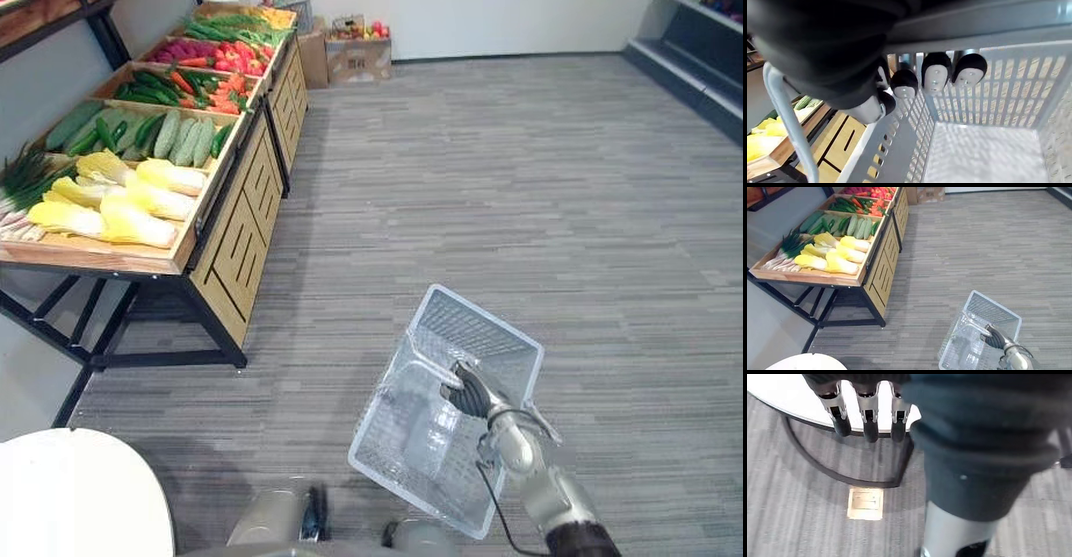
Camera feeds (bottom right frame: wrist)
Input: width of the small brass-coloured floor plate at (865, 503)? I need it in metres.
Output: about 0.127 metres
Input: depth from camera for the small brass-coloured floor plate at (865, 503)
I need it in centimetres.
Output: about 67.4 centimetres
